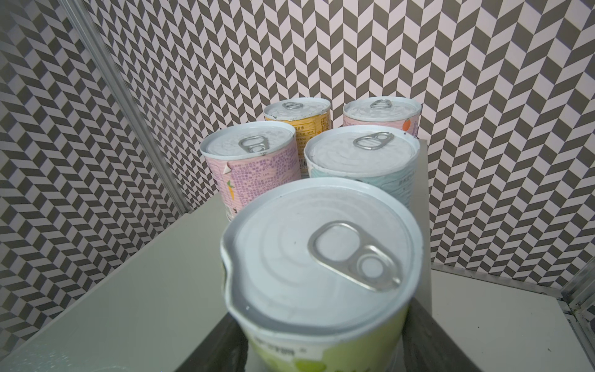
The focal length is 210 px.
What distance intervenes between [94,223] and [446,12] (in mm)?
899

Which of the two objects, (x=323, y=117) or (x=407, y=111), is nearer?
(x=407, y=111)

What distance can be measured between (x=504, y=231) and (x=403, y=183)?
46.1cm

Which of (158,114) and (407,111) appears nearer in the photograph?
(407,111)

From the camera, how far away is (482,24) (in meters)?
0.287

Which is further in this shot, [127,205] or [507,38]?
[127,205]

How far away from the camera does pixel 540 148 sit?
1.097 feet

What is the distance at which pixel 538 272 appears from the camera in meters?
0.434

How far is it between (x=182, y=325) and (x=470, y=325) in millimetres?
491

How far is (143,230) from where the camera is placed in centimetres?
69.7

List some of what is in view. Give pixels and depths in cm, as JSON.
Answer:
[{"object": "green can", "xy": [321, 273], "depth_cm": 6.2}]

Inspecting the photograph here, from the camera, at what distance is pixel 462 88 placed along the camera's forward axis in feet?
1.087

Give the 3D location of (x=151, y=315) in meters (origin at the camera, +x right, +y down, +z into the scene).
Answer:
(-0.095, 0.068, 0.122)

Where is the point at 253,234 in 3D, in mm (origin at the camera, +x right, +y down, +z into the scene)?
(-22, 15, 79)

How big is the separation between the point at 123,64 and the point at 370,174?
0.743 meters

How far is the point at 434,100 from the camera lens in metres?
0.352

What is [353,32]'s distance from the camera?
340 millimetres

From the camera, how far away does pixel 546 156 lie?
0.338 m
